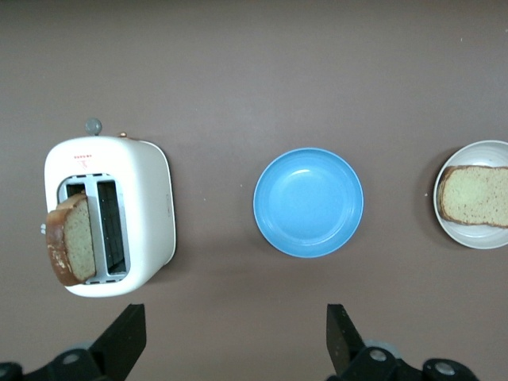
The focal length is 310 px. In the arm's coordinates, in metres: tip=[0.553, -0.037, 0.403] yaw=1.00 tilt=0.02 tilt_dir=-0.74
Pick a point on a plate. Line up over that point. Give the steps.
Plate: pixel (307, 194)
Going straight down, the gripper lands at: (252, 202)
Offset right in the image ~ 0.103 m
Offset up in the image ~ 0.015 m
Image right, in the arm's axes = (cos(yaw), sin(yaw)) = (cos(1.00), sin(1.00)) = (0.540, 0.841)
Image up, in the arm's axes = (-sin(yaw), cos(yaw)) = (-0.841, 0.540)
Move = offset right * image right + offset up * image up = 0.103 * (0.540, 0.841) + 0.015 * (-0.841, 0.540) = (0.043, 0.095) m
New position = tip + move = (0.553, -0.037) + (0.043, 0.095) = (0.596, 0.058) m
Length of the move = sqrt(0.043**2 + 0.095**2) = 0.104 m
Already lined up (within 0.02 m)? 0.104 >= 0.02, so no
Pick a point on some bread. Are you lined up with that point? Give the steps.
Bread: pixel (67, 224)
Going straight down, the gripper lands at: (252, 202)
Offset right in the image ~ -0.212 m
Offset up in the image ~ 0.009 m (as if seen from straight overhead; perspective puts the point's pixel below the landing spot)
Image right, in the arm's axes = (cos(yaw), sin(yaw)) = (cos(1.00), sin(1.00)) = (0.540, 0.841)
Image up, in the arm's axes = (-sin(yaw), cos(yaw)) = (-0.841, 0.540)
Move = offset right * image right + offset up * image up = -0.212 * (0.540, 0.841) + 0.009 * (-0.841, 0.540) = (-0.122, -0.173) m
New position = tip + move = (0.553, -0.037) + (-0.122, -0.173) = (0.431, -0.210) m
Length of the move = sqrt((-0.122)**2 + (-0.173)**2) = 0.212 m
Lined up (within 0.02 m)? 0.212 >= 0.02, so no
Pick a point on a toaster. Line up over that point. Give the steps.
Toaster: pixel (121, 171)
Going straight down, the gripper lands at: (252, 202)
Offset right in the image ~ -0.170 m
Offset up in the image ~ 0.068 m
Image right, in the arm's axes = (cos(yaw), sin(yaw)) = (cos(1.00), sin(1.00)) = (0.540, 0.841)
Image up, in the arm's axes = (-sin(yaw), cos(yaw)) = (-0.841, 0.540)
Move = offset right * image right + offset up * image up = -0.170 * (0.540, 0.841) + 0.068 * (-0.841, 0.540) = (-0.149, -0.106) m
New position = tip + move = (0.553, -0.037) + (-0.149, -0.106) = (0.404, -0.143) m
Length of the move = sqrt((-0.149)**2 + (-0.106)**2) = 0.183 m
Already lined up (within 0.02 m)? 0.183 >= 0.02, so no
